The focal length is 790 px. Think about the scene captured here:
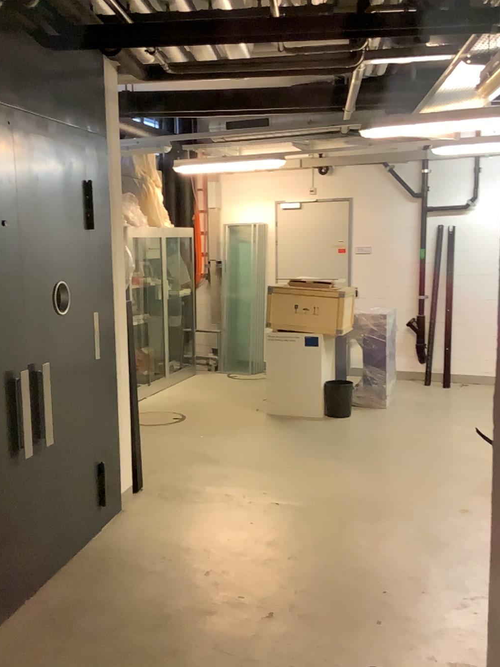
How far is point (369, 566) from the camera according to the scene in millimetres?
4418

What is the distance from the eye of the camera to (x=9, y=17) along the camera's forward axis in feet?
7.40

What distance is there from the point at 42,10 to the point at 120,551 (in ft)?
10.8

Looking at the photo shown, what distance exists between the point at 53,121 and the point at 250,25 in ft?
5.03

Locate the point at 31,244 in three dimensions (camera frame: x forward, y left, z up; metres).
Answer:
(4.13, 1.15, 0.47)

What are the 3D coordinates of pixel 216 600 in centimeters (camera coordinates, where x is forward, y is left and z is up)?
(405, 17, -138)

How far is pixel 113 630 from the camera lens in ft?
12.3

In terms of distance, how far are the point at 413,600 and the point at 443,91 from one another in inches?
106

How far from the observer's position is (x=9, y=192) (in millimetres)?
3868

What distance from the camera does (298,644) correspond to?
142 inches

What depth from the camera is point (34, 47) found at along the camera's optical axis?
89.0 inches

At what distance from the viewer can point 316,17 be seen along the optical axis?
352cm

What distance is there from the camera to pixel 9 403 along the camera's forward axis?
3892mm

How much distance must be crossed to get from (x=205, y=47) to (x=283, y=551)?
283 cm

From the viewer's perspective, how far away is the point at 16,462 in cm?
398

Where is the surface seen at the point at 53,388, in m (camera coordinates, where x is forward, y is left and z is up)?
(4.49, 1.13, -0.32)
